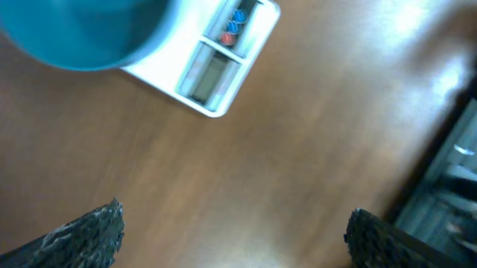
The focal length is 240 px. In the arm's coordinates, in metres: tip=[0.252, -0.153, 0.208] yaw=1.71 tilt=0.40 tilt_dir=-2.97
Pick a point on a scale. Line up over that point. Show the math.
Scale: at (196, 68)
Spot straight below the gripper: (240, 151)
Error right in the picture: about -0.052 m
Error up in the picture: about 0.101 m
Picture right, in the arm's axes = (cos(yaw), sin(yaw)) = (cos(1.71), sin(1.71)) = (-0.139, 0.990)
Picture up, in the arm's axes = (-sin(yaw), cos(yaw)) = (-0.990, -0.139)
Move = error right * picture right + error up * picture up = -0.052 * (-0.139, 0.990) + 0.101 * (-0.990, -0.139) = (-0.093, -0.066) m
Target = tip + move = (0.252, -0.153) + (-0.093, -0.066) = (0.159, -0.219) m
Distance to move = sqrt((-0.093)^2 + (-0.066)^2) = 0.114 m
Lined up before the move (within 0.02 m)? 0.114 >= 0.02, so no
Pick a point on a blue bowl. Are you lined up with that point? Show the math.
Blue bowl: at (80, 34)
Spot straight below the gripper: (240, 151)
Error right in the picture: about -0.176 m
Error up in the picture: about 0.133 m
Picture right, in the arm's axes = (cos(yaw), sin(yaw)) = (cos(1.71), sin(1.71)) = (-0.139, 0.990)
Picture up, in the arm's axes = (-sin(yaw), cos(yaw)) = (-0.990, -0.139)
Move = error right * picture right + error up * picture up = -0.176 * (-0.139, 0.990) + 0.133 * (-0.990, -0.139) = (-0.107, -0.193) m
Target = tip + move = (0.252, -0.153) + (-0.107, -0.193) = (0.145, -0.346) m
Distance to move = sqrt((-0.107)^2 + (-0.193)^2) = 0.221 m
Lined up (within 0.02 m)? 0.221 >= 0.02, so no
